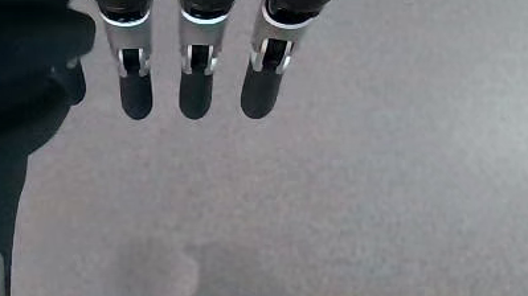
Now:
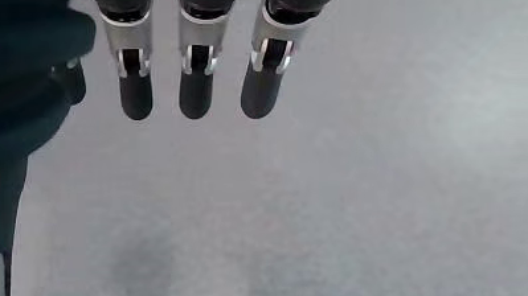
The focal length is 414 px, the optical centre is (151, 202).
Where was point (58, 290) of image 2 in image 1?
[74, 225]
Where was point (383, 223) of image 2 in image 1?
[427, 212]
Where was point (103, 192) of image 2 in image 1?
[136, 132]
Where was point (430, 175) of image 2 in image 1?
[484, 171]
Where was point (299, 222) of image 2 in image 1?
[340, 197]
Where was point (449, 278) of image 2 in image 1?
[485, 278]
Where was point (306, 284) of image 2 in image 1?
[337, 261]
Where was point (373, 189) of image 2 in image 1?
[423, 176]
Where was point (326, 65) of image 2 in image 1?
[394, 39]
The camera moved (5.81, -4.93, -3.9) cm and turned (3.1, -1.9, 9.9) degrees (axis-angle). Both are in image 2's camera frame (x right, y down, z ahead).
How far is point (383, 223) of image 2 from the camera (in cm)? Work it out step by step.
In image 1: (427, 212)
Lens distortion: small
Without the rotation = (427, 212) rotated by (-3.1, 1.9, -9.9) degrees = (447, 185)
Disparity in x = 447 - 383 = 64 px
Pixels from centre = 447 - 151 = 296 px
Depth = (focal length × move right - pixels from centre × move ahead) / disparity = (414 × 5.81 - 296 × (-3.9)) / 64 = (2405.34 - (-1154.4)) / 64 = 3559.74 / 64 = 55.6 cm
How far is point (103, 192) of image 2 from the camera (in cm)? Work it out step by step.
In image 1: (136, 132)
Lens distortion: small
Without the rotation = (136, 132) rotated by (-3.1, 1.9, -9.9) degrees = (140, 157)
Disparity in x = 140 - 103 = 37 px
Pixels from centre = 140 - 151 = -11 px
Depth = (focal length × move right - pixels from centre × move ahead) / disparity = (414 × 5.81 - (-11) × (-3.9)) / 37 = (2405.34 - 42.9) / 37 = 2362.44 / 37 = 63.8 cm
